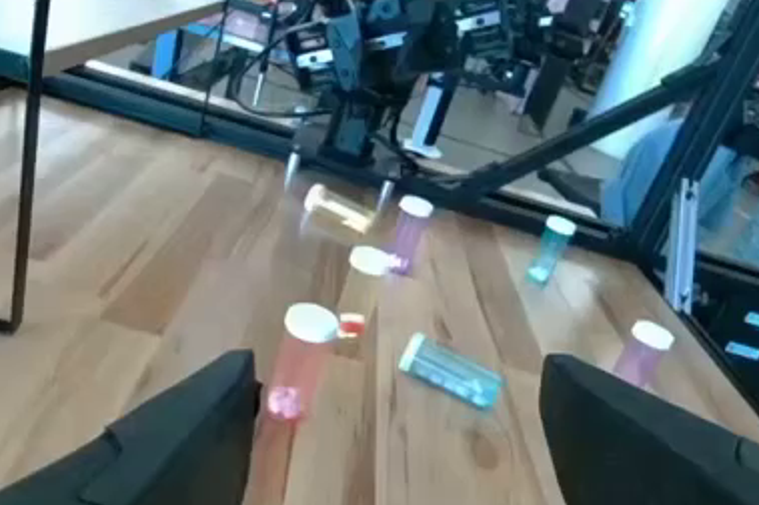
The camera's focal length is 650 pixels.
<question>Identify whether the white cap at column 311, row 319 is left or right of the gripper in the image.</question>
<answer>left</answer>
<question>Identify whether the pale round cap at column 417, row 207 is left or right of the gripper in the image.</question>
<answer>right</answer>
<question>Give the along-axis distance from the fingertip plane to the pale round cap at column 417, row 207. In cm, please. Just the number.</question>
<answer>42.1</answer>
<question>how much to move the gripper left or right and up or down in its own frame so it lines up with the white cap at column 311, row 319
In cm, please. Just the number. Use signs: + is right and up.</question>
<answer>(-3.2, -7.9)</answer>
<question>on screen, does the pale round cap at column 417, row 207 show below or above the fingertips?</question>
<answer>above</answer>
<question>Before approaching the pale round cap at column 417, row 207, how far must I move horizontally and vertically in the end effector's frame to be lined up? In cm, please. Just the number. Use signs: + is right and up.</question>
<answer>(4.1, -7.7)</answer>
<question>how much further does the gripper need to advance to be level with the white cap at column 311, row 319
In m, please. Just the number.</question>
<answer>0.203</answer>
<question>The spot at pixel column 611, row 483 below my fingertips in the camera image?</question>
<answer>yes</answer>
